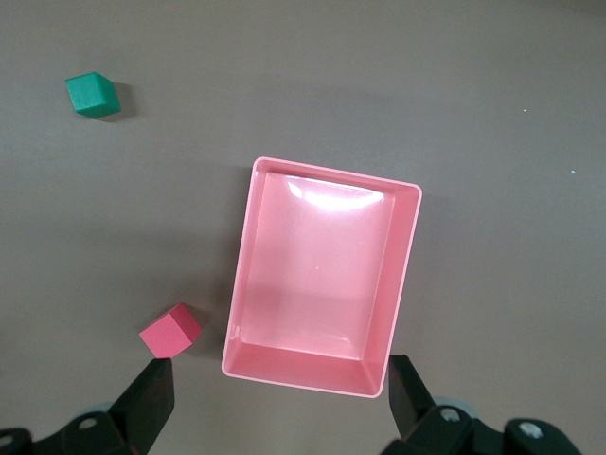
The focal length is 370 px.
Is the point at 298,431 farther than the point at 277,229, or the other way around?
the point at 298,431

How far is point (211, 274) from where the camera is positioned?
62.1 centimetres

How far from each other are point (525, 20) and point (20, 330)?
990mm

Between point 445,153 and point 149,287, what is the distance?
0.55 m

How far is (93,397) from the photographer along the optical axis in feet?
2.10

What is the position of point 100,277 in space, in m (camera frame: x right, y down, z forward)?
(-0.347, 0.082, 0.618)

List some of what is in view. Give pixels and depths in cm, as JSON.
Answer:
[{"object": "pink bin", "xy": [322, 275], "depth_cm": 62.2}]

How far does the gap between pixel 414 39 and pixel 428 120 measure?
0.13 meters

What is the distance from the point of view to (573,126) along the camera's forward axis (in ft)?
1.99

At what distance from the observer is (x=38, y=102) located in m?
0.59

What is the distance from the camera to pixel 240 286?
55.2 centimetres

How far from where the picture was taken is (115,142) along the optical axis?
596 mm

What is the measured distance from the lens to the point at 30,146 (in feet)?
1.95

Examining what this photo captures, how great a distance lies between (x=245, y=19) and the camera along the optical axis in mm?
580

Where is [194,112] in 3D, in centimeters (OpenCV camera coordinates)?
(-18.0, -18.9, 59.3)

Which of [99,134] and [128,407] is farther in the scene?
[99,134]

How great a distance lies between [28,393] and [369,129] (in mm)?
743

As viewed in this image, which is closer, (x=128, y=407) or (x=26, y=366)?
(x=128, y=407)
